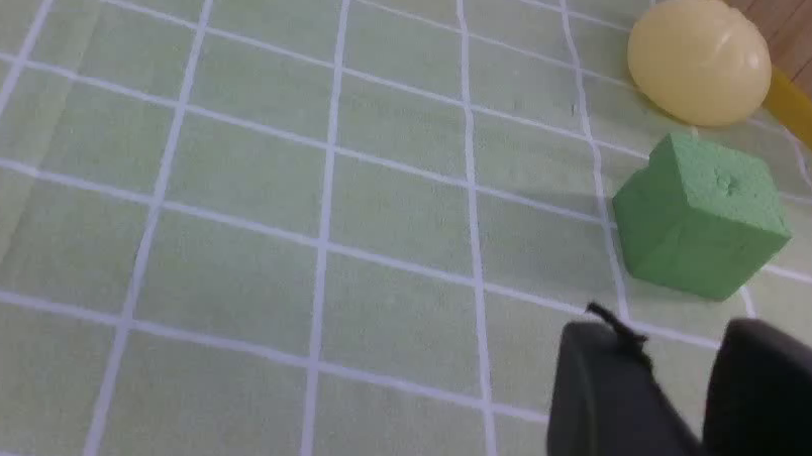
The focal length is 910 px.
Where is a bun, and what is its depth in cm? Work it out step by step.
Position in the image: (699, 61)
Endpoints: (642, 15), (758, 107)
Apparent size = √((758 - 642)² + (107 - 15)²) = 148 px
Physical size ≈ 5.5 cm
Distance = focal length × physical size / apparent size = 910 × 5.5 / 148 = 33.8 cm
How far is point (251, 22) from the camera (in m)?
0.309
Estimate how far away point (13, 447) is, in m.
0.189
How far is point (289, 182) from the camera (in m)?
0.264
